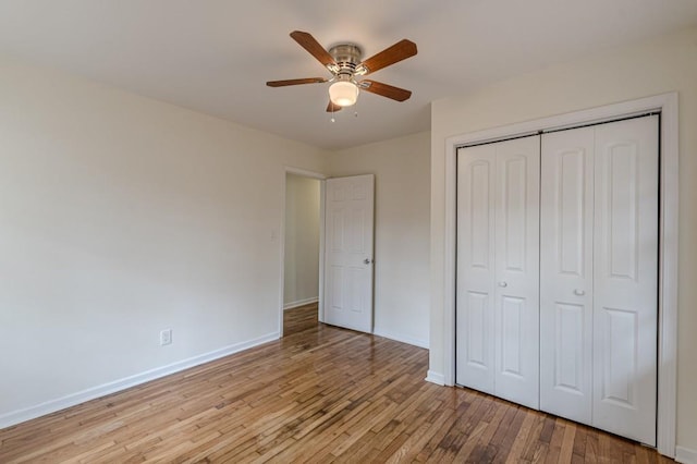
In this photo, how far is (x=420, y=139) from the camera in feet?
12.5

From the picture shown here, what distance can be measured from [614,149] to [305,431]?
8.96ft

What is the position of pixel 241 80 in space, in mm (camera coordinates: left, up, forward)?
(829, 1174, 2512)

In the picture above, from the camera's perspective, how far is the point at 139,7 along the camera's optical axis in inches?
67.2

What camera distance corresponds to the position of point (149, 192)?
2.89 metres

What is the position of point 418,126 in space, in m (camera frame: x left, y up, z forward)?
(-0.77, 1.16, 3.58)

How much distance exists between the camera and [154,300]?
2.92m

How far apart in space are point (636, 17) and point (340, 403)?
10.0ft

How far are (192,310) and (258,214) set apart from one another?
1.24 metres

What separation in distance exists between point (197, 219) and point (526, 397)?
3.25 m

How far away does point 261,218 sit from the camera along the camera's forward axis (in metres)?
3.81

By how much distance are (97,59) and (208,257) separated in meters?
1.83

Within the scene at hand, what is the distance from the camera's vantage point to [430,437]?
6.90 feet

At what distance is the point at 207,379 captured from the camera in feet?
9.53

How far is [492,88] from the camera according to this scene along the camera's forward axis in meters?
2.58

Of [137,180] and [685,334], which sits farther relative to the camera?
[137,180]

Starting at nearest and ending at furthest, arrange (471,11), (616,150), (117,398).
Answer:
(471,11)
(616,150)
(117,398)

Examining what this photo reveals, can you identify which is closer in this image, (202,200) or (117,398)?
(117,398)

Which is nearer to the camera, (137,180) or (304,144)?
(137,180)

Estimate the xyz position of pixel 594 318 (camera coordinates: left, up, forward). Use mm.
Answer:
(-1646, -580, 2180)

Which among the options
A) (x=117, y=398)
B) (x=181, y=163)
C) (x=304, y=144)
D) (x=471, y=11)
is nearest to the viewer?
(x=471, y=11)

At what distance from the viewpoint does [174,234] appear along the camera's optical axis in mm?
3061

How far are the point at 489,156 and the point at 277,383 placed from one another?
262cm
